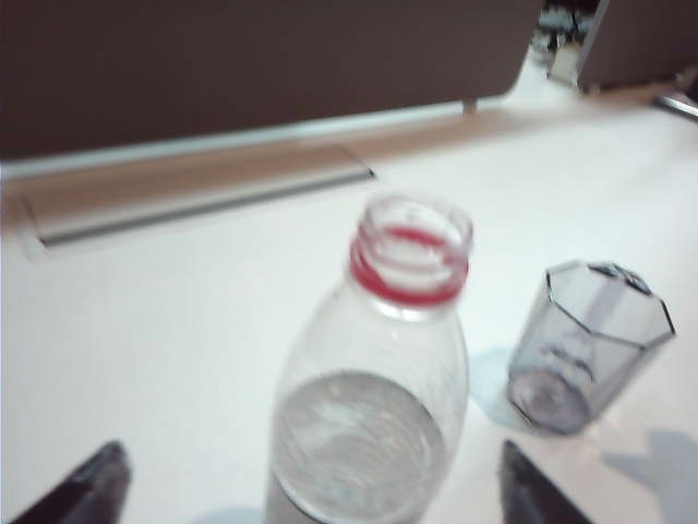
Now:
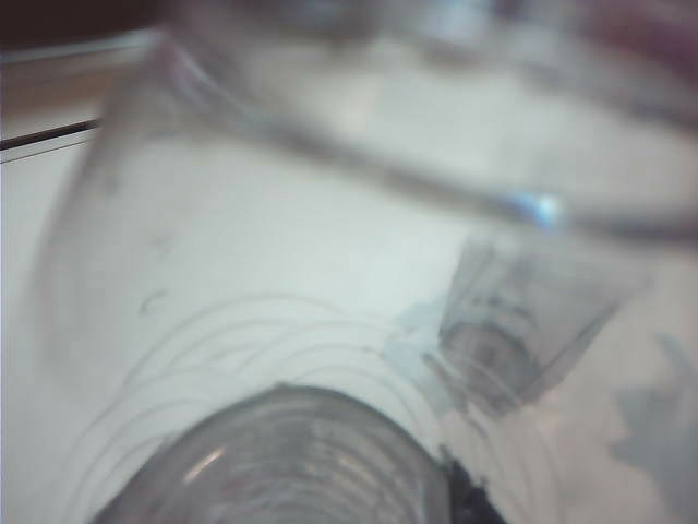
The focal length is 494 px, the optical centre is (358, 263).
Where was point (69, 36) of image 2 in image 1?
[272, 120]
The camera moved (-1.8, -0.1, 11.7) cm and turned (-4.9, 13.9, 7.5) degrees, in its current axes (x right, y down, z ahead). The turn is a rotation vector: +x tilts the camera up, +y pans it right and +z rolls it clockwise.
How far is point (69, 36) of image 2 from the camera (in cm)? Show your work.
Same point in image 1: (272, 120)
Lens distortion: small
With the camera's turn undone = (272, 120) rotated by (4.9, -13.9, -7.5) degrees = (112, 81)
Disparity in y = 81 - 36 = 45 px
Pixels from centre = 81 - 263 = -182 px
Depth = (focal length * move down - pixels from centre * move ahead) / disparity = (494 * (-0.1) - (-182) * 11.7) / 45 = (-49.4 - (-2129.4)) / 45 = 2080 / 45 = 46.2 cm
